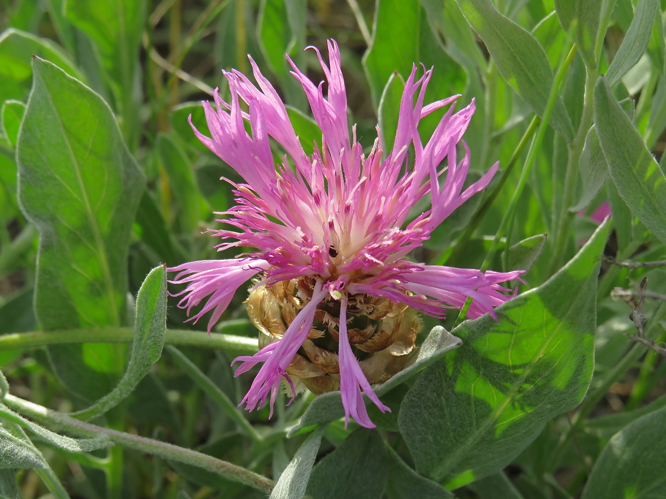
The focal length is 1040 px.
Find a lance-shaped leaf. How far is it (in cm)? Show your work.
Location: (78, 219)
Opposite edges: (62, 70), (91, 398)
Apparent size = √((91 - 62)² + (398 - 70)²) = 329 px
Actual size ≈ 5.6 cm
Distance from the camera = focal length × actual size / apparent size = 1040 × 5.6 / 329 = 17.7 cm
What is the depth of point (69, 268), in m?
0.18
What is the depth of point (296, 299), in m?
0.15
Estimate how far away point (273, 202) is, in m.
0.15
